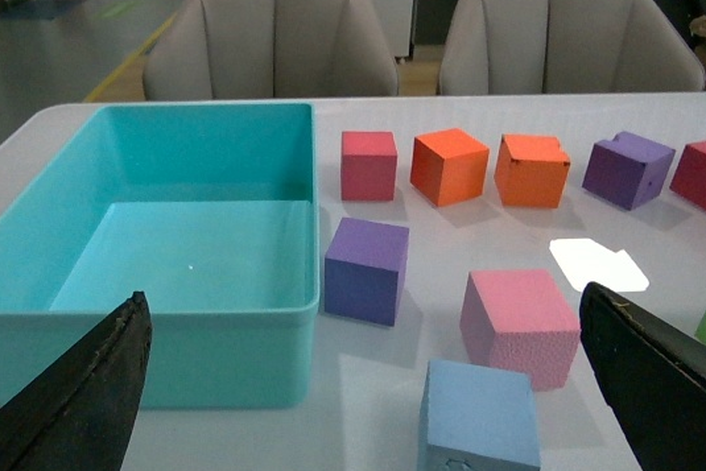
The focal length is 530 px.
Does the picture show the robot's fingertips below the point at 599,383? No
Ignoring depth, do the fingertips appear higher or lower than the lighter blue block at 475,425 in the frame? Higher
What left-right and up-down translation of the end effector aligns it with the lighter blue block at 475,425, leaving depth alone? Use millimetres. Right 85 millimetres, then down 189 millimetres
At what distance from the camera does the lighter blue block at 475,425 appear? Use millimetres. 284 millimetres
